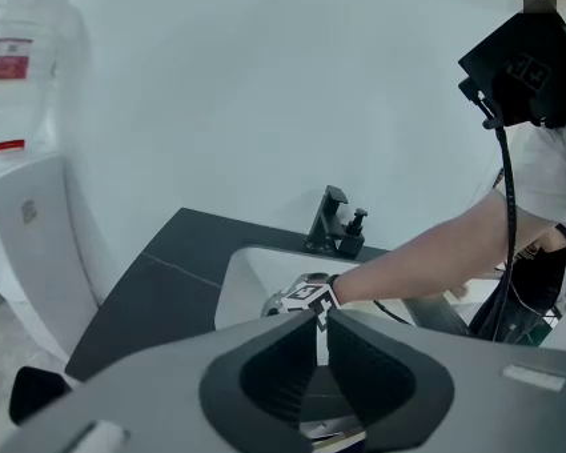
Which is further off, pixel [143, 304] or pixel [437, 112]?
Pixel [437, 112]
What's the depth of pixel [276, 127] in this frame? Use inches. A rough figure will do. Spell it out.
Nineteen inches
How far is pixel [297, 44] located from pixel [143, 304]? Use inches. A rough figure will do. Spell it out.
Twenty-four inches
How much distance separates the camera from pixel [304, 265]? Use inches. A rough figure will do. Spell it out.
Twenty-one inches
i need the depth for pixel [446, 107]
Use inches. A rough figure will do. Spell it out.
Seventeen inches
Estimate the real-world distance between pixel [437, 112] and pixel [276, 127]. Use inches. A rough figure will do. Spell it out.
Nineteen inches
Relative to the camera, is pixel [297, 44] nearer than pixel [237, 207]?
Yes
